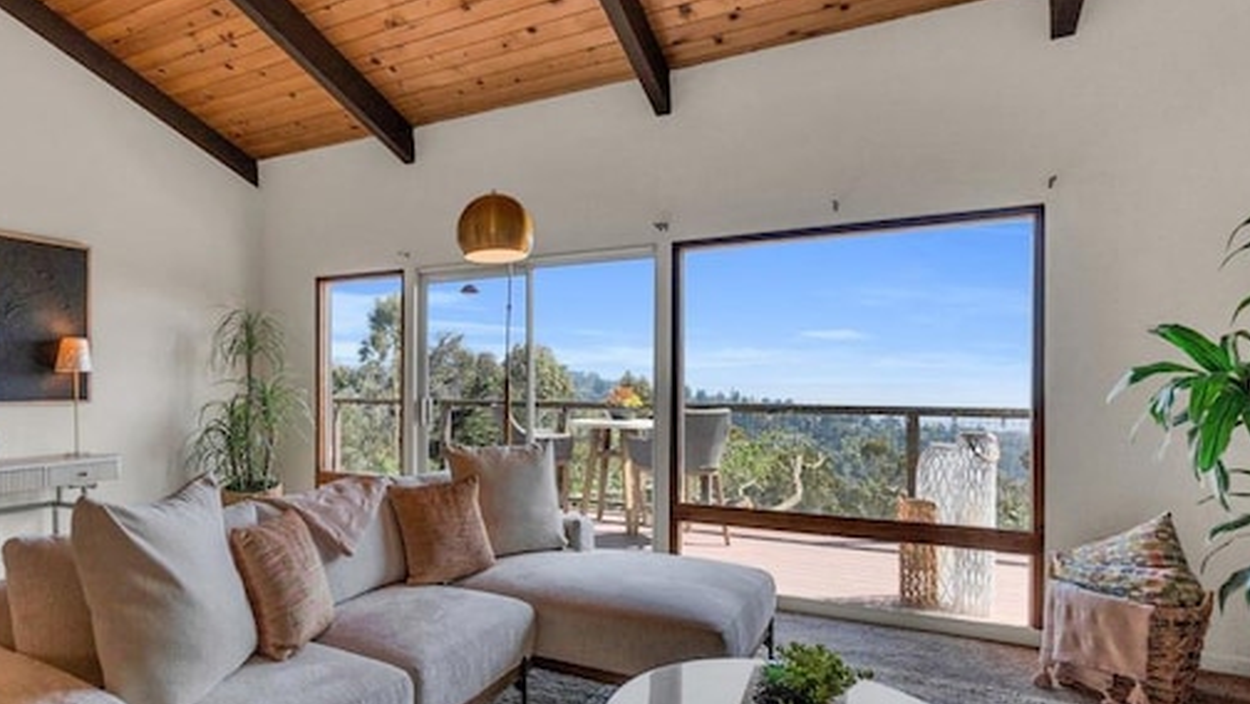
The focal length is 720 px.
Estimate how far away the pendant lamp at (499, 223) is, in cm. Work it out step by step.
Opposite edges: (455, 228), (533, 228)
Real size ≈ 31.3 cm
Size in the image = 533 - 455 = 78 px
Depth = focal length × real size / size in the image = 720 × 31.3 / 78 = 288.9 cm
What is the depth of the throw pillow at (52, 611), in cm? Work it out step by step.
Opposite edges: (61, 537), (85, 682)
Real size ≈ 35.5 cm
Size in the image = √((85 - 61)² + (682 - 537)²) = 147 px
Depth = focal length × real size / size in the image = 720 × 35.5 / 147 = 173.9 cm
